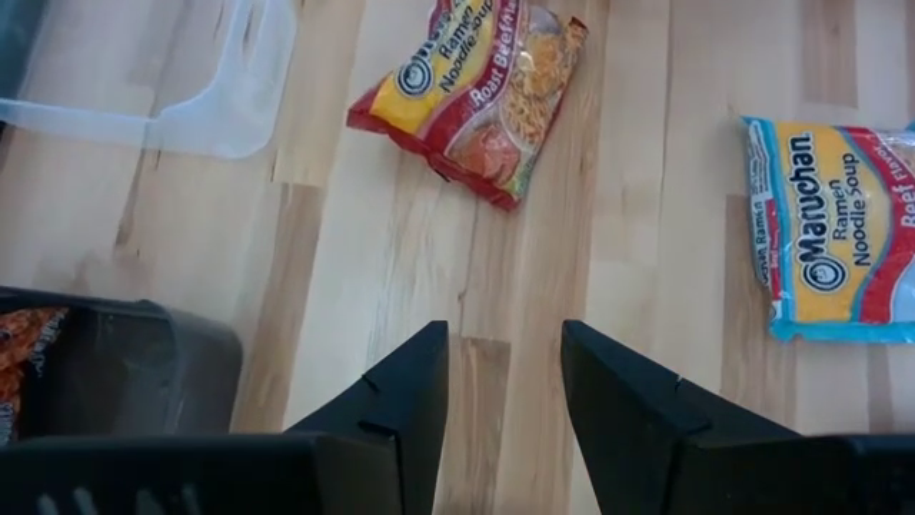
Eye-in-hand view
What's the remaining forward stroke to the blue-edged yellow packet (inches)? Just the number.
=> 6.4
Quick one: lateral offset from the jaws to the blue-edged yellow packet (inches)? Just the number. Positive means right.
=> +8.2
